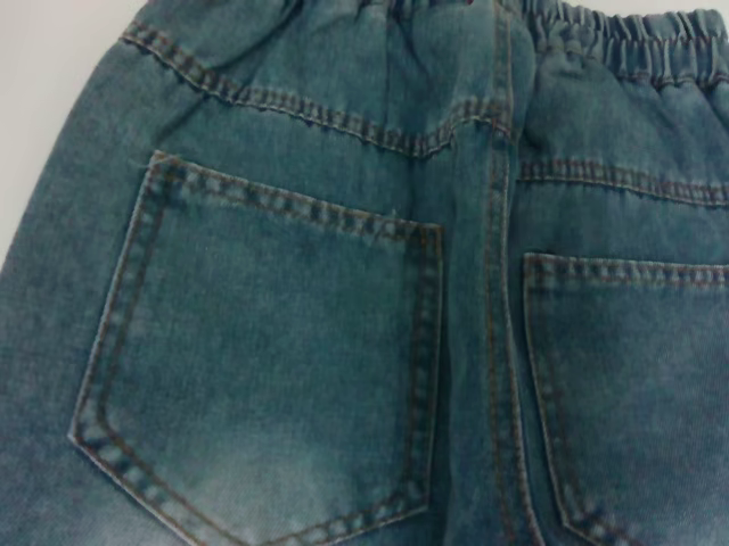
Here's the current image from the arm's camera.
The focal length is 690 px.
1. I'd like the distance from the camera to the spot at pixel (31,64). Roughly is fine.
10 inches
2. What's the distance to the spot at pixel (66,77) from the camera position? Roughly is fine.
10 inches
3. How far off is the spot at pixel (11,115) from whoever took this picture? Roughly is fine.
10 inches
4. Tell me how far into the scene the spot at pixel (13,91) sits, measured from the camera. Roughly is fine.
10 inches
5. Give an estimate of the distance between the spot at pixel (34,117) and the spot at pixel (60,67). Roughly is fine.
1 inch
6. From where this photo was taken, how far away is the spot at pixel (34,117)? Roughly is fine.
10 inches
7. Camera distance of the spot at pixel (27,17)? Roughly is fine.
10 inches
